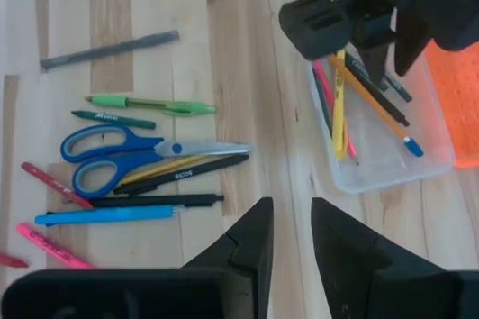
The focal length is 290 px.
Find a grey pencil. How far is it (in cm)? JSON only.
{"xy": [158, 39], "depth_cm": 33.5}
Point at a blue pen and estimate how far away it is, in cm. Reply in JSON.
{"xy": [134, 214], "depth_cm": 29.4}
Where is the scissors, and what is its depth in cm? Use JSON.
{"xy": [149, 149], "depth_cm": 30.8}
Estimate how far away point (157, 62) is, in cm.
33.1
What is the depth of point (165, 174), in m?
0.310
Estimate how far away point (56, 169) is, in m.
0.302
